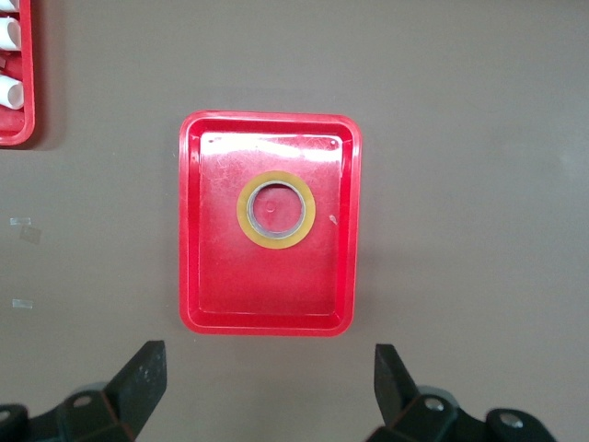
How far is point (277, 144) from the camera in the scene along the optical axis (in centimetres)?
54.3

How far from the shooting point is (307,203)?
0.538m

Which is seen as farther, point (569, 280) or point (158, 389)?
point (569, 280)

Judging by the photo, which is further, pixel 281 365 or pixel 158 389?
pixel 281 365

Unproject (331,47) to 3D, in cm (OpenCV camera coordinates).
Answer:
(5.2, -26.3, 53.2)

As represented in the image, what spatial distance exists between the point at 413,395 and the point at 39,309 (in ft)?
2.092

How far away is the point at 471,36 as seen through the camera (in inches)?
21.06

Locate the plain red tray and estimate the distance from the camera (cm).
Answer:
(193,229), 53.9 cm

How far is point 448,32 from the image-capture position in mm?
534

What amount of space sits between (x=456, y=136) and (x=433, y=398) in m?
0.522

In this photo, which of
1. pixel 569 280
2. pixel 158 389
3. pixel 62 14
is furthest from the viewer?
pixel 569 280

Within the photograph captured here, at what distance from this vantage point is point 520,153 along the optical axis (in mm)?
553

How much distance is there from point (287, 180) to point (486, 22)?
385 millimetres

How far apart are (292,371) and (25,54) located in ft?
2.013

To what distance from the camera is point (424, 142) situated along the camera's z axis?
549mm

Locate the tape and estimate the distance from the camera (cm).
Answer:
(276, 209), 55.3 cm

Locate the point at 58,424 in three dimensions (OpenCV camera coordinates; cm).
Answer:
(-6.6, 5.6, 9.8)

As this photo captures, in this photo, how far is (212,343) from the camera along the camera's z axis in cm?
57.2

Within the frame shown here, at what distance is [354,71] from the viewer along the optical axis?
1.760 ft
